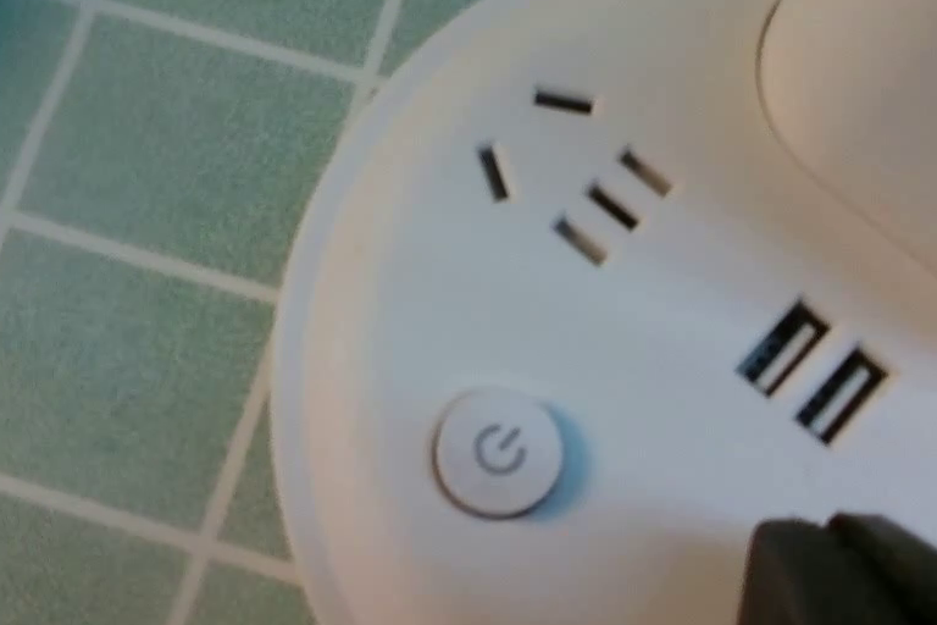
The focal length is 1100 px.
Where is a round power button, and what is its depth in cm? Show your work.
Pixel: (498, 435)
Endpoints: (499, 388), (499, 518)
Apparent span = 518 - 388 = 130 px
Real span: about 1.5 cm
Distance from the camera = focal length * real span / apparent span = 1100 * 1.5 / 130 = 12.7 cm
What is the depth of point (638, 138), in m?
0.143
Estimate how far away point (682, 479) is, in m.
0.131
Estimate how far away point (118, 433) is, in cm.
16.3
